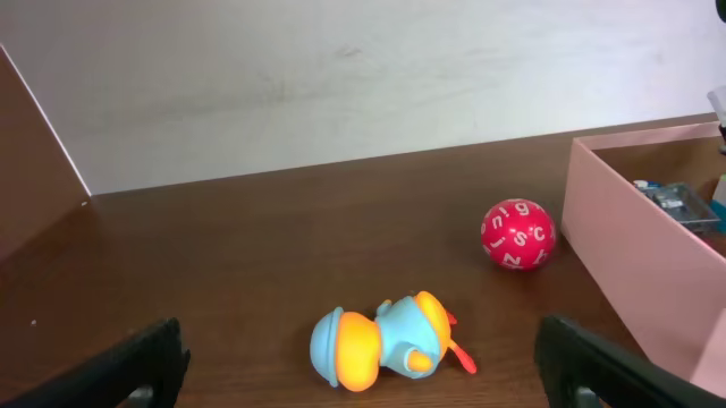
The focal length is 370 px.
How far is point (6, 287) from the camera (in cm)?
46.0
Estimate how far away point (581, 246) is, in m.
0.337
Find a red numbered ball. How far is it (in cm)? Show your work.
Position in the image: (517, 226)
Edge pixels: (481, 234), (555, 234)
Apparent span = 555 − 481 = 74 px
True span ≈ 6.2 cm
Depth = focal length × true span ÷ apparent span = 370 × 6.2 ÷ 74 = 31.0 cm
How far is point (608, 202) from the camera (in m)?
0.279
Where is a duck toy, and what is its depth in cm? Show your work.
Position in the image: (402, 341)
Edge pixels: (310, 354), (451, 332)
Apparent span = √((451 − 310)² + (354 − 332)²) = 143 px
True span ≈ 10.2 cm
Depth = focal length × true span ÷ apparent span = 370 × 10.2 ÷ 143 = 26.4 cm
